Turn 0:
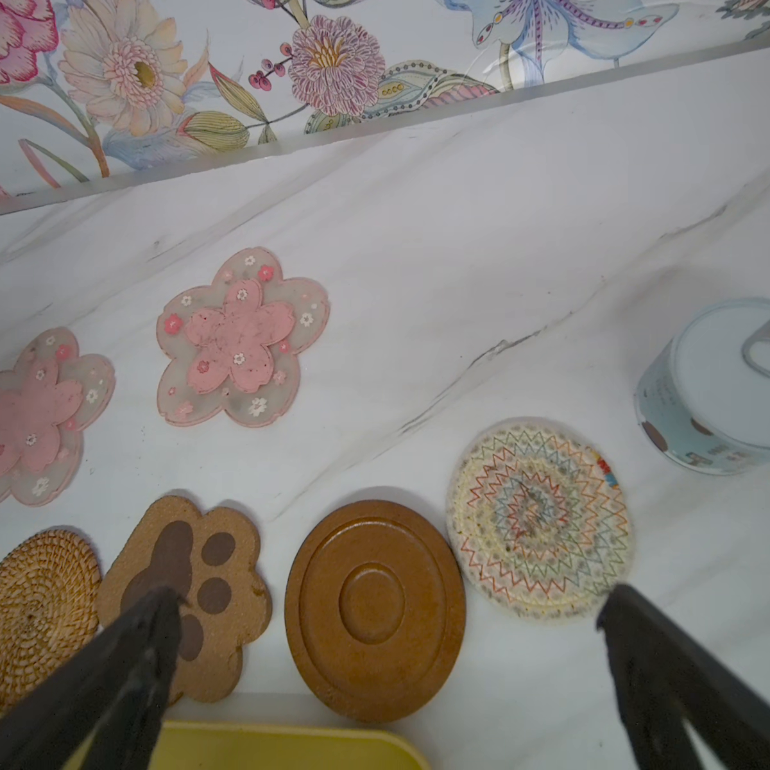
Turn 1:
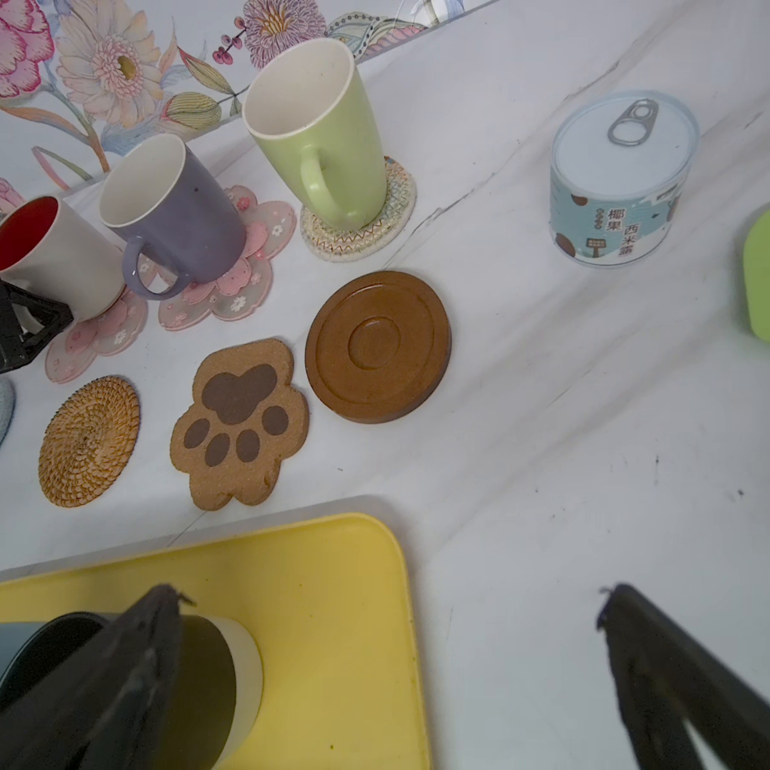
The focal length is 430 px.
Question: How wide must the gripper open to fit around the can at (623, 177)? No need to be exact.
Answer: 3 inches

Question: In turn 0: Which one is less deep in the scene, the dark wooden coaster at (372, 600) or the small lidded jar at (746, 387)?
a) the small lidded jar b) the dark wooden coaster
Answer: a

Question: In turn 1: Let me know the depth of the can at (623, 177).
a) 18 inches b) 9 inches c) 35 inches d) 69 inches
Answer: b

